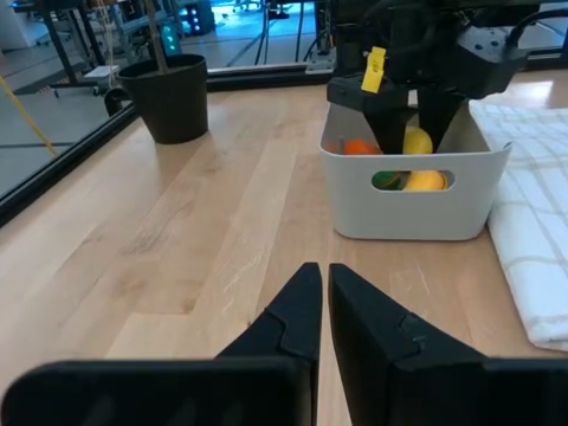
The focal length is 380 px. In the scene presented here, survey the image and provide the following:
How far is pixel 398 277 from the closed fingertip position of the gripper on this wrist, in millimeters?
190

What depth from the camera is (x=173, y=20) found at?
459.8 cm

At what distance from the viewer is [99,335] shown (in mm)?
273

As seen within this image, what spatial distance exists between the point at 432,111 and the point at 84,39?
4.45 m

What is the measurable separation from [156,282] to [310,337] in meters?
0.27

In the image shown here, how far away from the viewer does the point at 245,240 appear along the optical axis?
13.52 inches

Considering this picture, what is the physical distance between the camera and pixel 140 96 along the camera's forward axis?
491mm

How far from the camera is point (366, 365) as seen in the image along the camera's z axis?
7.2cm

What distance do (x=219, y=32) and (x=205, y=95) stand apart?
458.0cm

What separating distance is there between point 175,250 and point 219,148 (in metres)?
0.21

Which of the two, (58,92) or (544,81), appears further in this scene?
(58,92)

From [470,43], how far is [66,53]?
4576 millimetres

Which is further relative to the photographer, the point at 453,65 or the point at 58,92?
the point at 58,92

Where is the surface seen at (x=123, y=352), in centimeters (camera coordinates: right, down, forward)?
(-10.8, 9.4, 25.8)

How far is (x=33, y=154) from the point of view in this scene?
9.441 ft

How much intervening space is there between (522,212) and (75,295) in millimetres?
367

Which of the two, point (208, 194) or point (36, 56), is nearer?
point (208, 194)

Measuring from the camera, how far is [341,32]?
0.67 metres

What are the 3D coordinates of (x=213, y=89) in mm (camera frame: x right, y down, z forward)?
(-136, -240, 747)

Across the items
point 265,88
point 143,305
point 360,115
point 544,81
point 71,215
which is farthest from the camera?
point 265,88

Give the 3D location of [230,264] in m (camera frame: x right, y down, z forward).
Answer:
(-0.045, 0.043, 0.319)

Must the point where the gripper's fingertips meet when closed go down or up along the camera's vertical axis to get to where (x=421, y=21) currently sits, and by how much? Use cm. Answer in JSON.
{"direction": "up", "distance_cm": 17.0}

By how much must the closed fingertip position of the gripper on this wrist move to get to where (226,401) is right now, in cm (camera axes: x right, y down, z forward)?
(-1.8, -0.2, -7.3)

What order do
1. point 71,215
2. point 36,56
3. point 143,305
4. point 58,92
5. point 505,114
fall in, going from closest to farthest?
point 143,305 → point 71,215 → point 505,114 → point 58,92 → point 36,56

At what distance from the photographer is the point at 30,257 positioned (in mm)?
363

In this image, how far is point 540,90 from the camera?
0.56 metres

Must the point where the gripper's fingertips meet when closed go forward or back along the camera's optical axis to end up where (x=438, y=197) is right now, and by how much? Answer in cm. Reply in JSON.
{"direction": "forward", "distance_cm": 16.6}
